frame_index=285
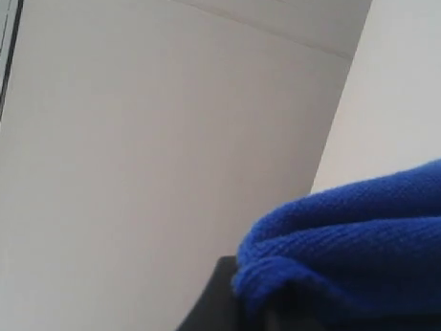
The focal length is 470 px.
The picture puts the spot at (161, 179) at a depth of 960 mm.
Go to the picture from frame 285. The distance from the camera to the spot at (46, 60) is 830 mm.
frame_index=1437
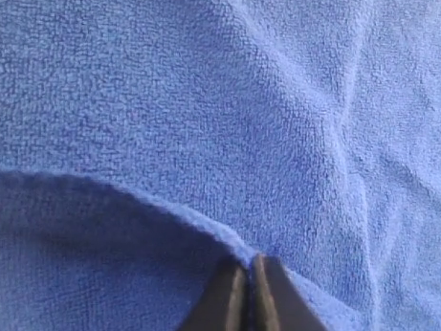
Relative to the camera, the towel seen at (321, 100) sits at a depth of 168 mm.
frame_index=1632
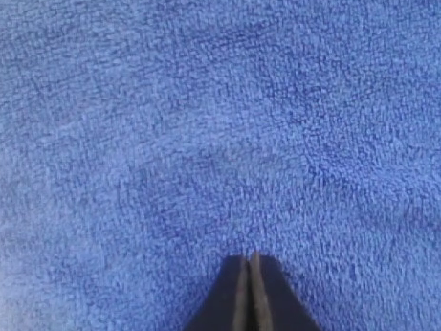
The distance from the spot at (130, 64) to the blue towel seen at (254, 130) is 33 mm.
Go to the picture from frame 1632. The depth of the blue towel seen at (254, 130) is 113 mm.
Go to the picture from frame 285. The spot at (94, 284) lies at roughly 987 mm from the camera.
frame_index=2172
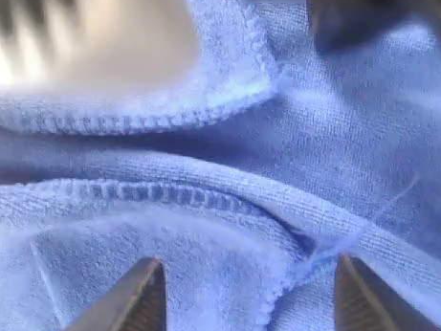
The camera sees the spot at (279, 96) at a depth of 171 mm.
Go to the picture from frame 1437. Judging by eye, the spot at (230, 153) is 148 mm from the camera.
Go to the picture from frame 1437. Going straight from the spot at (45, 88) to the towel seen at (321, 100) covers 92 mm.
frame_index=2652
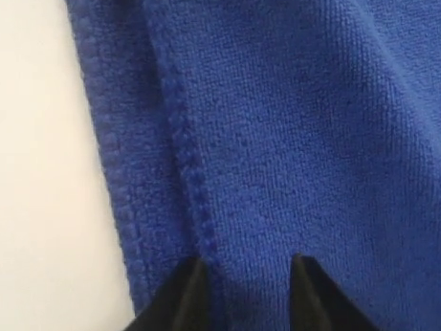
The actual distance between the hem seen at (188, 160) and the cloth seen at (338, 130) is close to 44 mm.
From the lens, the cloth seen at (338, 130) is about 132 mm away.
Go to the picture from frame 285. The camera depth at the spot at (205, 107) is 944 mm.
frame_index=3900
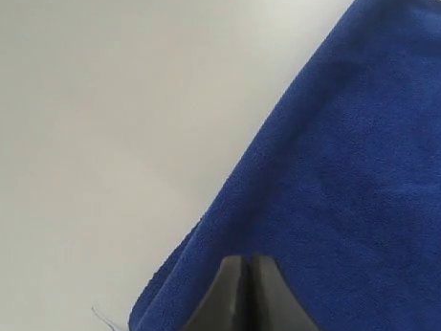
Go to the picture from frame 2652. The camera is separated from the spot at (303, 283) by 99 mm.
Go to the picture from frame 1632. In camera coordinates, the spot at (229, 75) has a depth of 114 mm.
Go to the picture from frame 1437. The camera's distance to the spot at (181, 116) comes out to 142 mm.
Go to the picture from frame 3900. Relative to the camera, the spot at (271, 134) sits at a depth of 298 mm.
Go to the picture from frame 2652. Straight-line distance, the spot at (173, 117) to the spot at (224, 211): 28 mm.
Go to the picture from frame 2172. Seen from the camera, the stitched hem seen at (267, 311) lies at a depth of 170 mm.
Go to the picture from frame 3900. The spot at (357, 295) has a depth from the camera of 266 mm.
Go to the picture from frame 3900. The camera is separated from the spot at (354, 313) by 263 mm.
